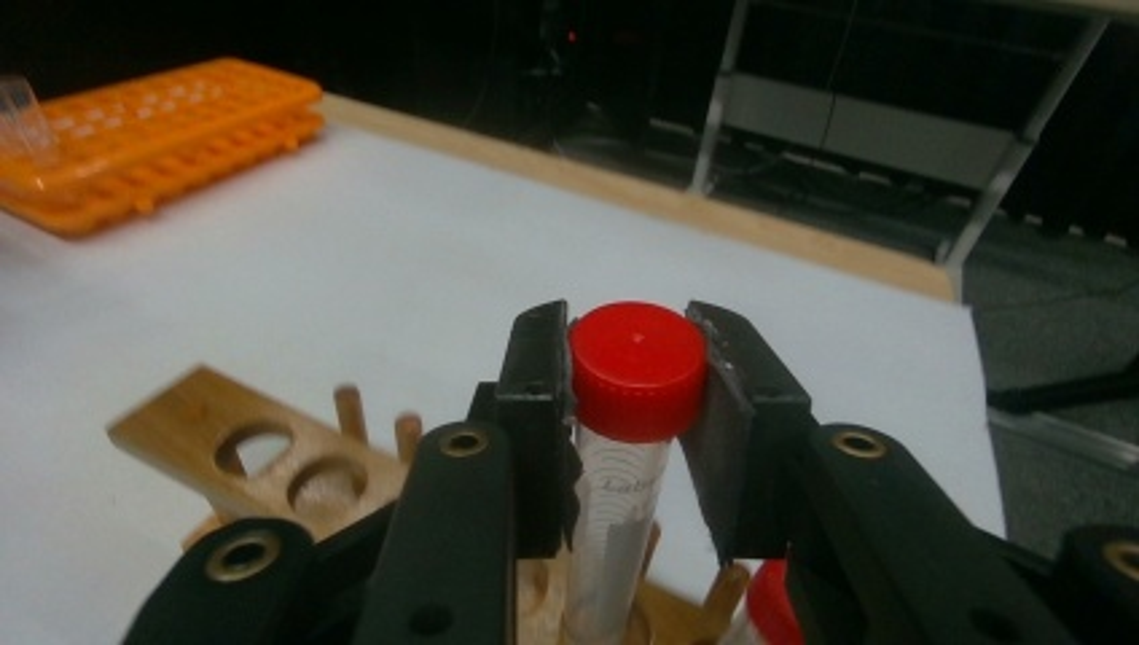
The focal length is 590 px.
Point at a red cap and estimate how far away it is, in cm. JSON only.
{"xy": [662, 369], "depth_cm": 8.3}
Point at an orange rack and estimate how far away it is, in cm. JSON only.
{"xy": [159, 133], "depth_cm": 42.9}
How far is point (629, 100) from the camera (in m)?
1.820
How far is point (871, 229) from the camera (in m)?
1.786
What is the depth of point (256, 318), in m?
0.352
